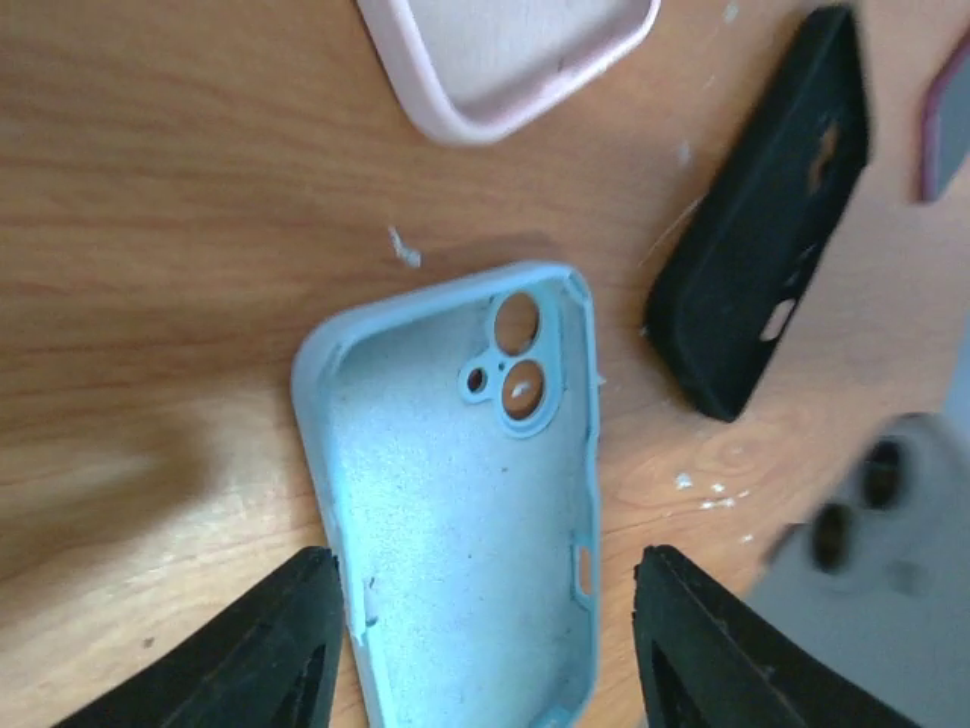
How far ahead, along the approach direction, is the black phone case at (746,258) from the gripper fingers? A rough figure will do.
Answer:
The axial distance from the jaws to the black phone case at (746,258) is 14 cm.
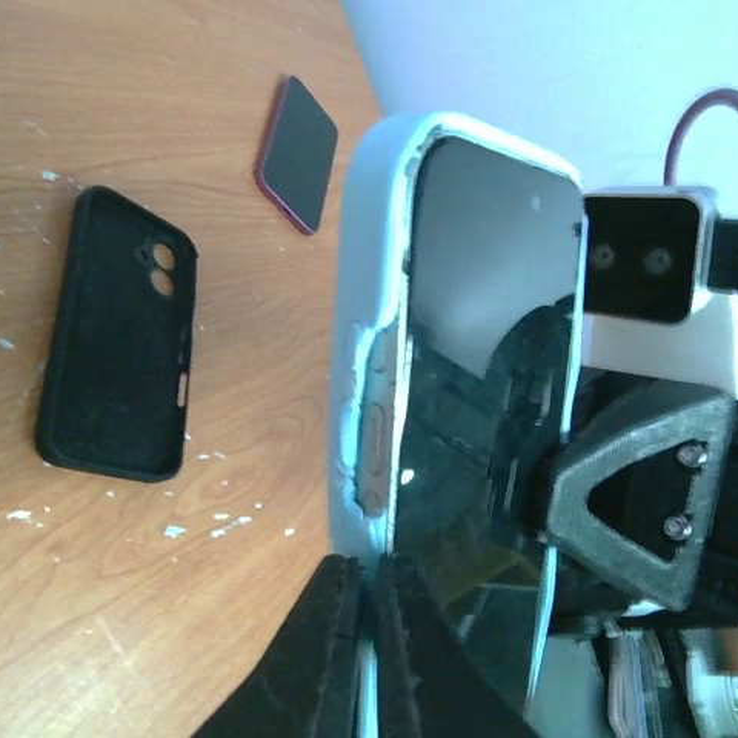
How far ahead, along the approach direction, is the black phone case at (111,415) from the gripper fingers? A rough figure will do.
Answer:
The axial distance from the jaws to the black phone case at (111,415) is 18 cm.
